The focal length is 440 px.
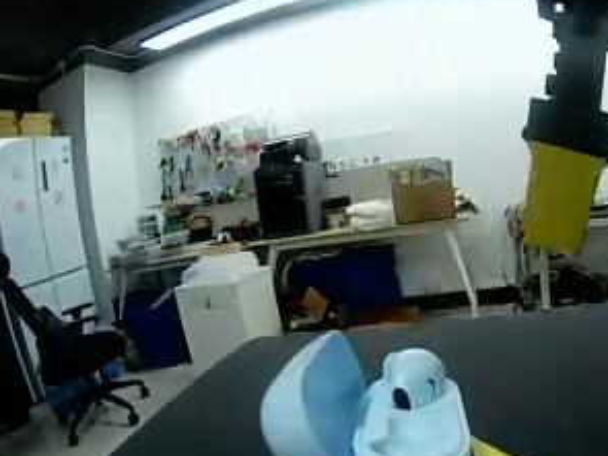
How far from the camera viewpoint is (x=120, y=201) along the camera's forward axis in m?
3.694

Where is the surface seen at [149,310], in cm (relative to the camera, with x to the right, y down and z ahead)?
(-115.4, 55.6, 301.3)

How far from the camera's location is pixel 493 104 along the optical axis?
8.964 ft

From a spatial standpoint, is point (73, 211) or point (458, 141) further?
point (73, 211)

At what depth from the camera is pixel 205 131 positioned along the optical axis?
360.7 cm

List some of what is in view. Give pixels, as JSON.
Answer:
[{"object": "case", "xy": [409, 448]}]

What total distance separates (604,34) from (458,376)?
1.376ft

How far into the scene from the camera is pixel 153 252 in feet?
10.874

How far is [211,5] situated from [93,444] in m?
3.002

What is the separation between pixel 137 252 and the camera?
10.914 ft

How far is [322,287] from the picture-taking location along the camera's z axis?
9.307ft

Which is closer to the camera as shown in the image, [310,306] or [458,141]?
[310,306]

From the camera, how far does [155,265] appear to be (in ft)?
10.448

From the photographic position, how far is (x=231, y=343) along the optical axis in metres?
2.288

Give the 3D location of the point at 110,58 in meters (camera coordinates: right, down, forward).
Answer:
(-1.922, -1.596, 3.638)

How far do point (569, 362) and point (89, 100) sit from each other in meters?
3.960

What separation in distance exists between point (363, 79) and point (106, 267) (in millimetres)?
2532

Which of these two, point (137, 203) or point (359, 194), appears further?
point (137, 203)
